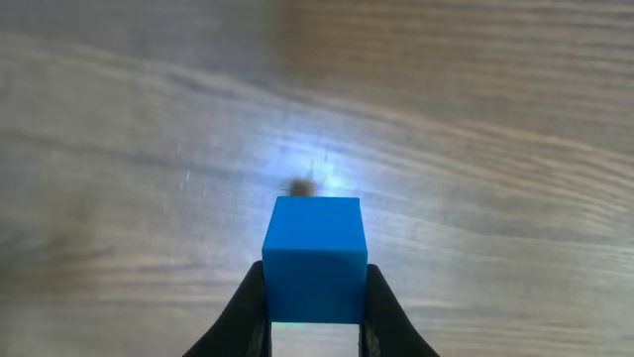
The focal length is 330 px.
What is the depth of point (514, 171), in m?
0.270
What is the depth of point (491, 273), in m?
0.293
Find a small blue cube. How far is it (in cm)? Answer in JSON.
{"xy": [313, 249], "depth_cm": 7.8}
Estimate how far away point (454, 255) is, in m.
0.288
